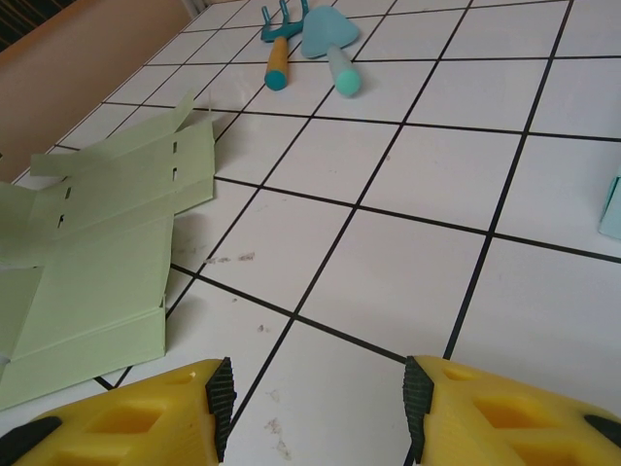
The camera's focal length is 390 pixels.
Camera distance of pixel x=478, y=168? Reply in plain English.
Measured from the camera, pixel x=478, y=168 is 288 mm away.
which is nearer, pixel x=338, y=18 or pixel x=153, y=358
Reply in plain English.
Measured from the camera, the closer of pixel x=338, y=18 and pixel x=153, y=358 is pixel x=153, y=358.
Give me the depth of pixel x=141, y=362. Reply in plain English.
The distance from the camera to pixel x=141, y=362 is 273 mm.
